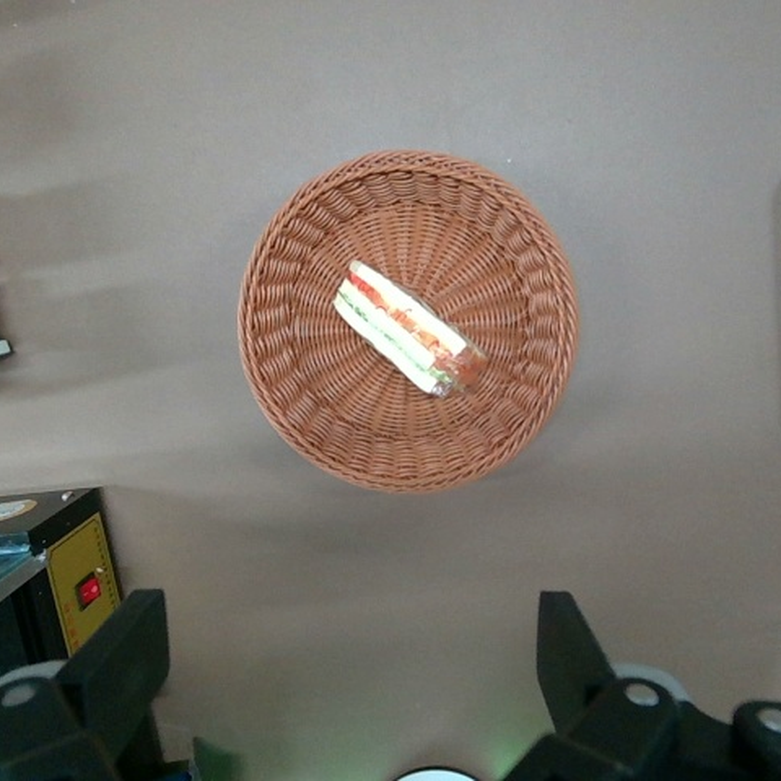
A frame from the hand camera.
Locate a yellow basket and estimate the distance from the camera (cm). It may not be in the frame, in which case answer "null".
null
Point to the sandwich. It may not be in the frame, in which case answer "null".
x=404, y=331
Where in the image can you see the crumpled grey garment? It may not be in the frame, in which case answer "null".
null
Locate the round reddish-brown basket with one point. It may not be in the frame, in which case answer "null".
x=303, y=409
